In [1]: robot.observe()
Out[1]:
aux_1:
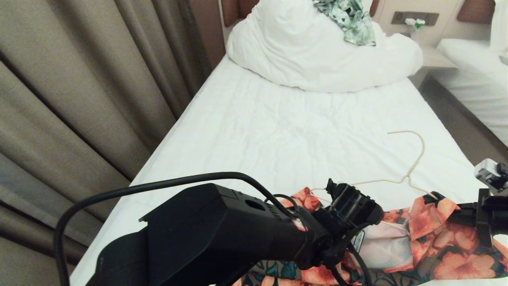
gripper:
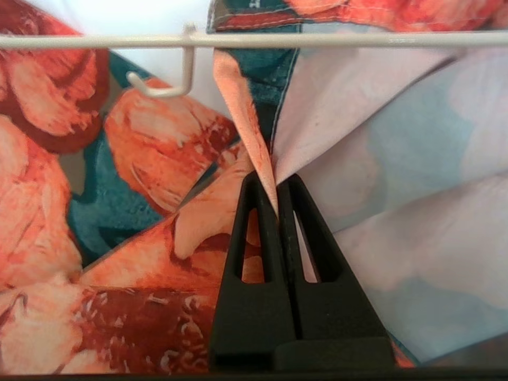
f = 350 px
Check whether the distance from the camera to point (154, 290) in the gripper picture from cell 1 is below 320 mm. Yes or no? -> yes
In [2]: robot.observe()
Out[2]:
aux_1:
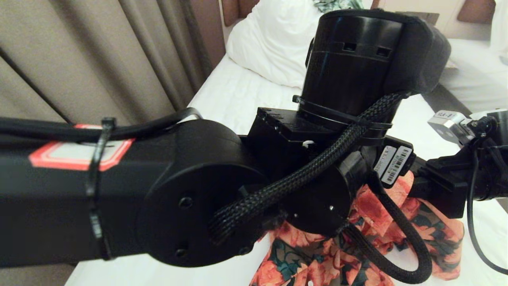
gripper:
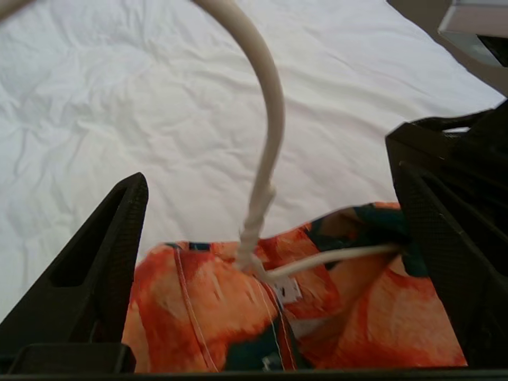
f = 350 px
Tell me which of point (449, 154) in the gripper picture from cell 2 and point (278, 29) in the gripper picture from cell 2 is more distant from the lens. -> point (278, 29) in the gripper picture from cell 2
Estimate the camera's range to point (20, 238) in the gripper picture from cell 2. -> approximately 435 mm
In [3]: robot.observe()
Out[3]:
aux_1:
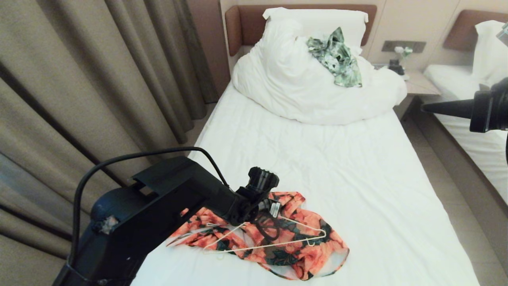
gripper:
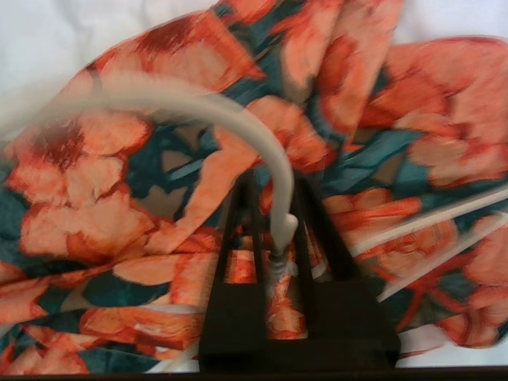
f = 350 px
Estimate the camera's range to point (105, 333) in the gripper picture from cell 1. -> approximately 133 mm
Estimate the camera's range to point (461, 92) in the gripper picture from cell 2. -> approximately 572 mm
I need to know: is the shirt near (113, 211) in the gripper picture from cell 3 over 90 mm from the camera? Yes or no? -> yes
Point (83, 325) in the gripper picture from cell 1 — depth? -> approximately 133 mm
